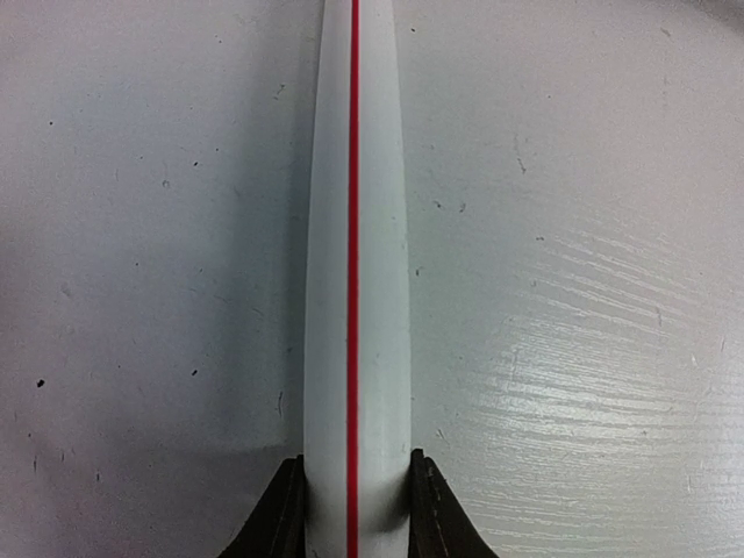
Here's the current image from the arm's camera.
Need the left-right offset of the white pipe located at 384,357 wrt the fingertips. (in cm)
right: 0.5
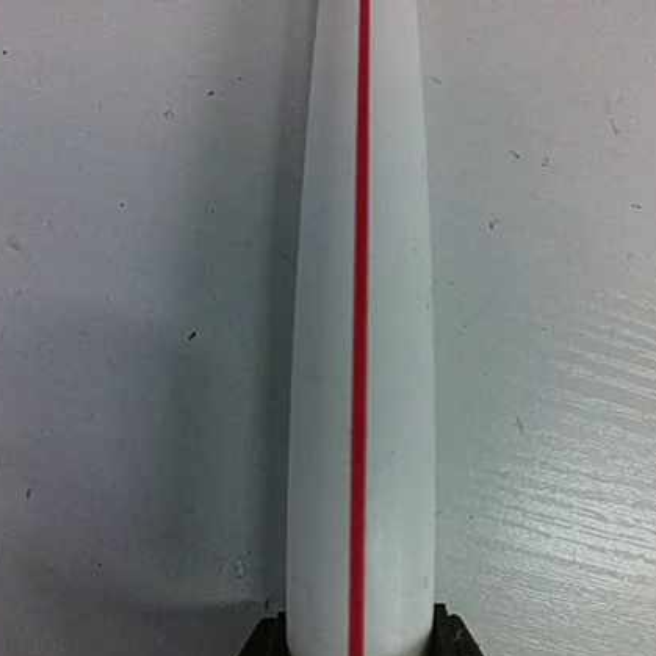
Need the left-right offset of the white pipe located at 398,453 wrt the fingertips. (in cm)
right: 0.6
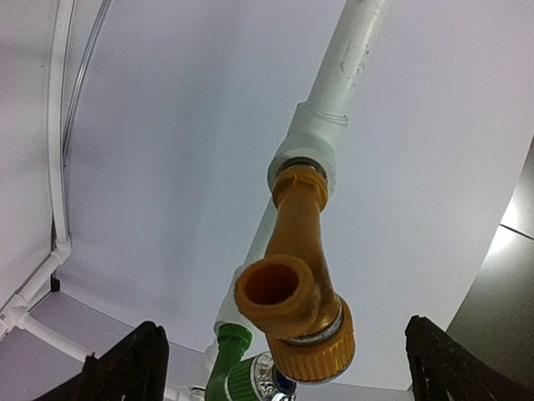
Need the left-right offset of the yellow-orange plastic faucet located at 286,295 wrt the fingertips. (in cm)
left: 0.2
